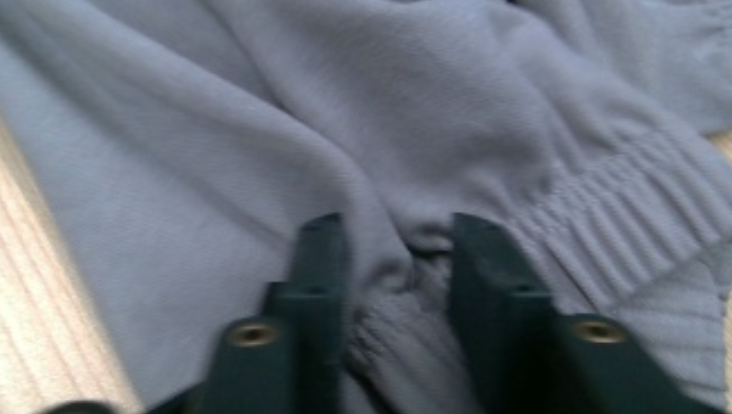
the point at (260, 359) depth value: 0.06 metres
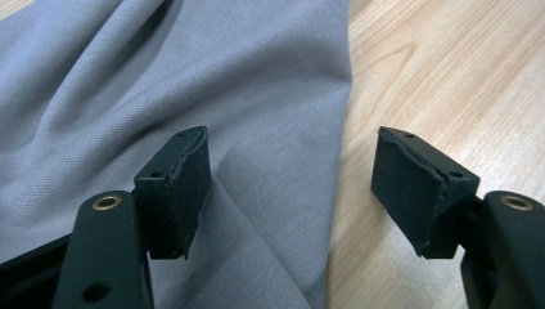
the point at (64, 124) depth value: 0.12 metres
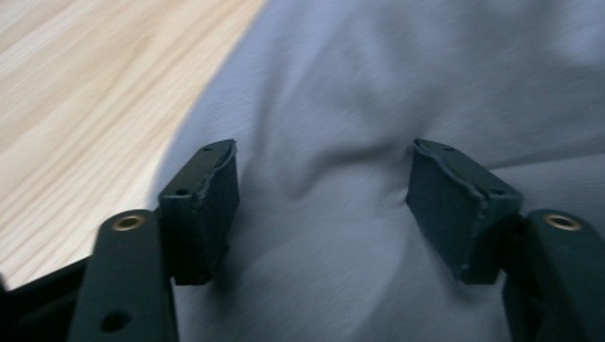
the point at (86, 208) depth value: 0.12 metres
